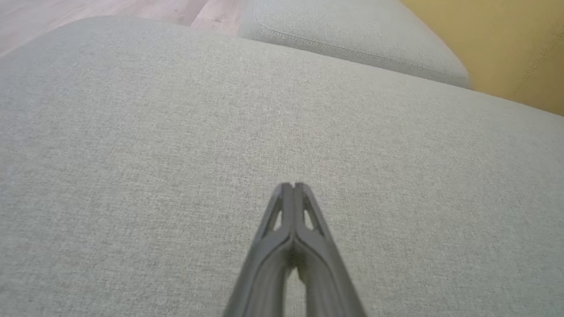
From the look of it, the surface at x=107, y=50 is 13in from the camera.
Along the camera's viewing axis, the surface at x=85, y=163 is 8in out.
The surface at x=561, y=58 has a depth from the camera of 23in.
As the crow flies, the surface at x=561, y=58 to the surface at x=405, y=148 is 23in.
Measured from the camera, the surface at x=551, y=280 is 8in away.
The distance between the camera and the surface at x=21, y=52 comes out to 12in.
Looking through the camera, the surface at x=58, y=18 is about 46in away.
